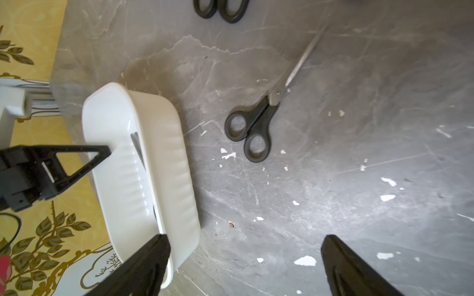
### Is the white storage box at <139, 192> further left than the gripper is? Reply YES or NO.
YES

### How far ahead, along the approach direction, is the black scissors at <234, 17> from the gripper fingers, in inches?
5.9

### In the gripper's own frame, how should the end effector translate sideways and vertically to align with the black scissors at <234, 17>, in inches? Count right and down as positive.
(-0.3, -4.9)

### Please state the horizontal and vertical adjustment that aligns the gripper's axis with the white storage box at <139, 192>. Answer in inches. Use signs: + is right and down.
(-7.9, 5.1)

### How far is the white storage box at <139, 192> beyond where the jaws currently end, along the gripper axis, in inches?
7.5

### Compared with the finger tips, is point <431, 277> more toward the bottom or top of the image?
bottom

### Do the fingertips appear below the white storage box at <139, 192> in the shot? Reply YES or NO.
YES

